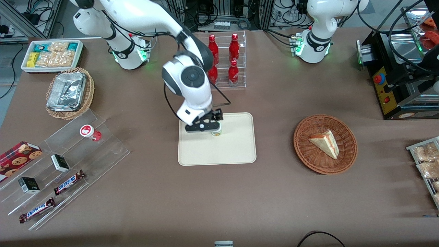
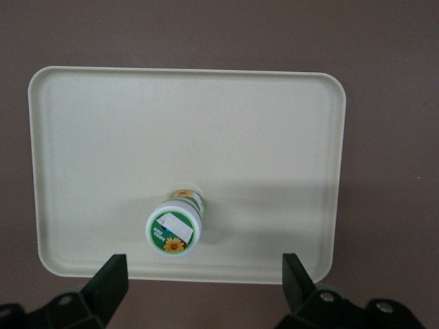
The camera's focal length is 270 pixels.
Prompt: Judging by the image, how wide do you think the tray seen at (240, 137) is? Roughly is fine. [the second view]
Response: 27 cm.

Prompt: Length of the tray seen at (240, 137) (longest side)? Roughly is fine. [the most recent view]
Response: 39 cm.

